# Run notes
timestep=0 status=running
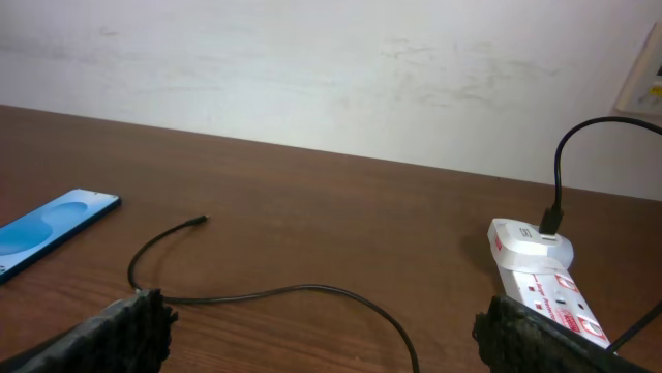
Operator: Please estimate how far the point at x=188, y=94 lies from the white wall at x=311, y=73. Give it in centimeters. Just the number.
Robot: 25.0
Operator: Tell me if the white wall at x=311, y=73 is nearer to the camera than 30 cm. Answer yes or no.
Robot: No
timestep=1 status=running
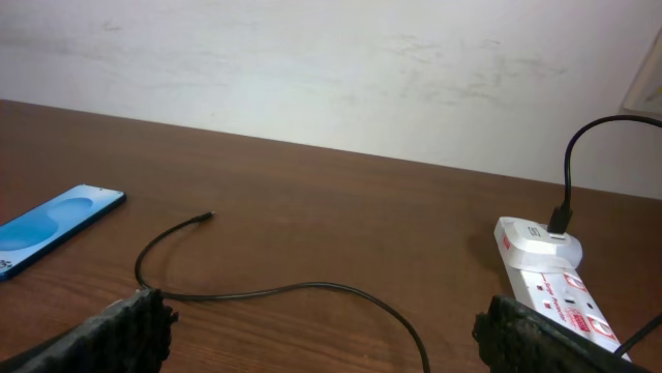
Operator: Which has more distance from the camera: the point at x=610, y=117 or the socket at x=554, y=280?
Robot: point at x=610, y=117
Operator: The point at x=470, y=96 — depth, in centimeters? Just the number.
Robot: 54.9
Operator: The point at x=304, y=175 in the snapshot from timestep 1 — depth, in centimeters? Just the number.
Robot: 53.9
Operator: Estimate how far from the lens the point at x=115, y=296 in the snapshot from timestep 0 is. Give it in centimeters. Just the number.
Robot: 30.7
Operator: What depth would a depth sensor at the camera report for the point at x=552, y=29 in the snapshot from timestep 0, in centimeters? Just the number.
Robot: 48.4
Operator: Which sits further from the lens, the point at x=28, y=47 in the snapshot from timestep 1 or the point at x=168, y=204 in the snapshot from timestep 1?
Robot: point at x=28, y=47 in the snapshot from timestep 1
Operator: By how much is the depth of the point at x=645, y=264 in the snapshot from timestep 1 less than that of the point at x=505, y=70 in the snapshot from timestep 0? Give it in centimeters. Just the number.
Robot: 11.7
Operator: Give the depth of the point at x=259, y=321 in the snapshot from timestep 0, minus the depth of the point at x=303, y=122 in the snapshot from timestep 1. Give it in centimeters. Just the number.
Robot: -33.2
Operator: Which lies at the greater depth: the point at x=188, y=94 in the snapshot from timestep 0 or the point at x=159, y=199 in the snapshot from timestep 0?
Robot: point at x=188, y=94 in the snapshot from timestep 0
